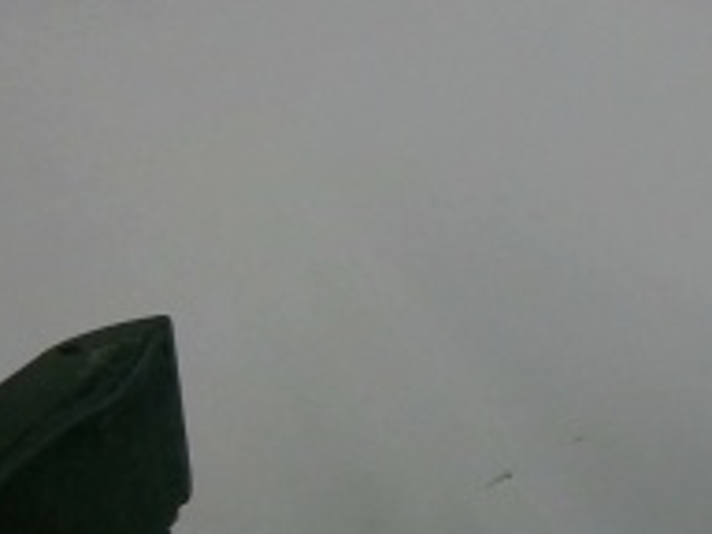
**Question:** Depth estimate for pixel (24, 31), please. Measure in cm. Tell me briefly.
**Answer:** From the lens, pixel (24, 31) is about 26 cm away.

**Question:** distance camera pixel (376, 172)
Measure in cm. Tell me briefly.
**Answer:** From the viewpoint of this photo, pixel (376, 172) is 22 cm away.

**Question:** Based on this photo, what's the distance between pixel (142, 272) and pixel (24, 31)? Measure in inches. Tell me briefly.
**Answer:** A straight line from pixel (142, 272) to pixel (24, 31) would be 4 in long.

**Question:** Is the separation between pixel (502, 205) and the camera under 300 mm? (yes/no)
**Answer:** Yes.

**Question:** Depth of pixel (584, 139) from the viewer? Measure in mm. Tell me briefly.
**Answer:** Pixel (584, 139) has a depth from the camera of 217 mm.

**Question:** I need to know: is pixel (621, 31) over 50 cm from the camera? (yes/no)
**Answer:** No.

